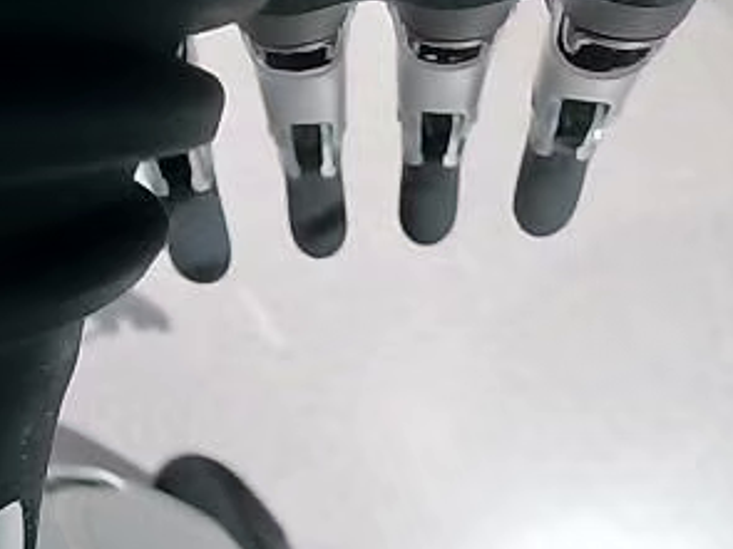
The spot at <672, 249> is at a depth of 637 mm.
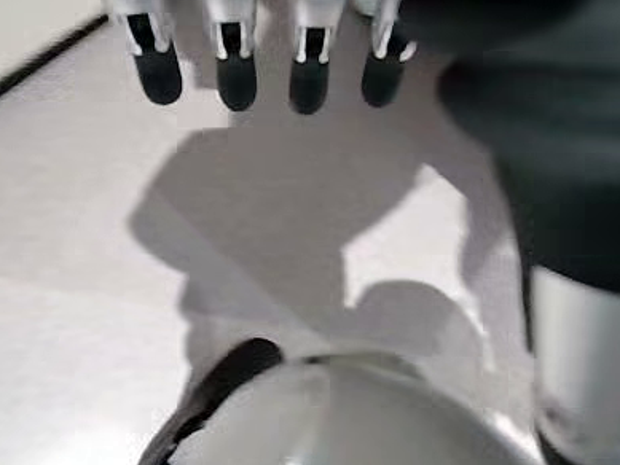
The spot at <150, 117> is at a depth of 598 mm.
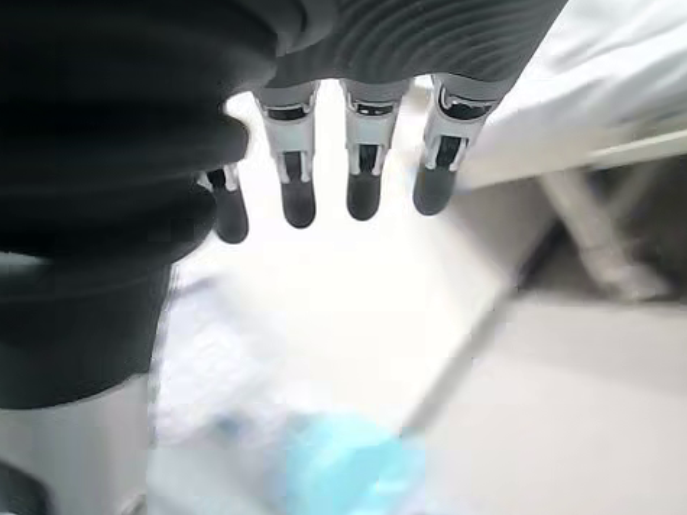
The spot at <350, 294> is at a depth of 1087 mm.
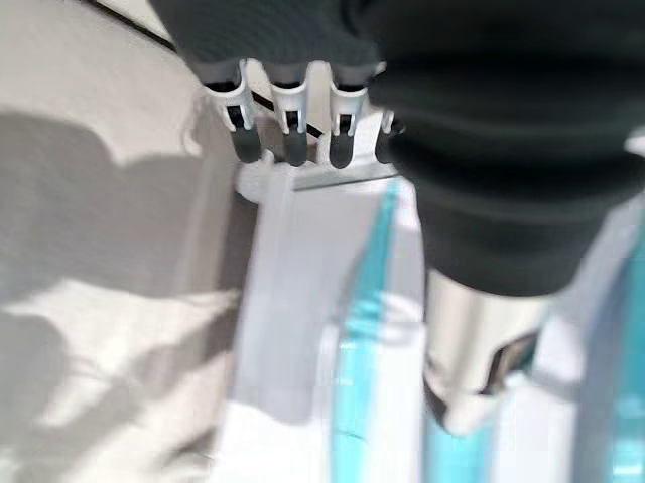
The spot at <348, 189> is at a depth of 404 mm.
